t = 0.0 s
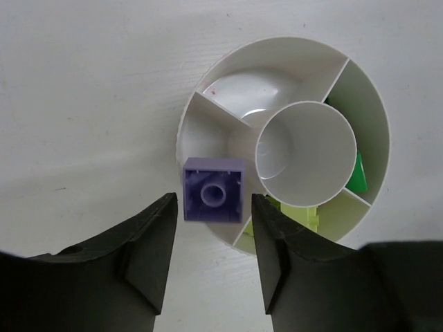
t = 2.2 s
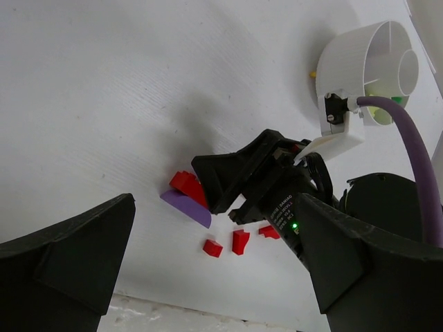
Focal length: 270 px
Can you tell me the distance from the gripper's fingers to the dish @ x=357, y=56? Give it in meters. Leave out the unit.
0.323

